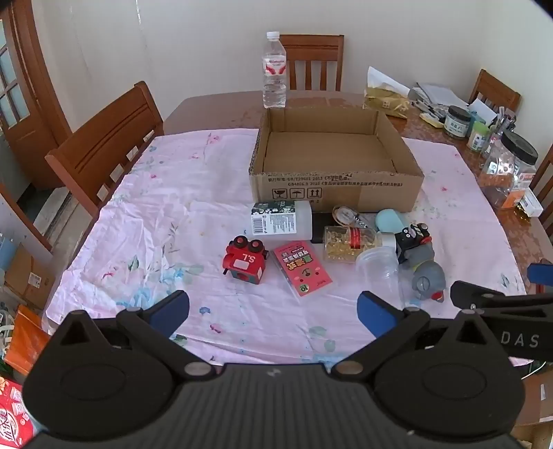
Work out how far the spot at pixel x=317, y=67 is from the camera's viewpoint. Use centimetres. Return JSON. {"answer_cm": 115.1}
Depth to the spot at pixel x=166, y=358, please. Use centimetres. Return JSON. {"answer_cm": 6.2}
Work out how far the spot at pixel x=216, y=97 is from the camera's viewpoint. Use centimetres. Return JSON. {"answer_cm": 74.1}
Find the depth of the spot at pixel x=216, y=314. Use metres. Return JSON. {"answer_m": 0.289}
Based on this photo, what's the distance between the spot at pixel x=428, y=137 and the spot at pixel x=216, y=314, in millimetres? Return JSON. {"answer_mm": 624}
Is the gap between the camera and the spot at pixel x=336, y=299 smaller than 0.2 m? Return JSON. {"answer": false}
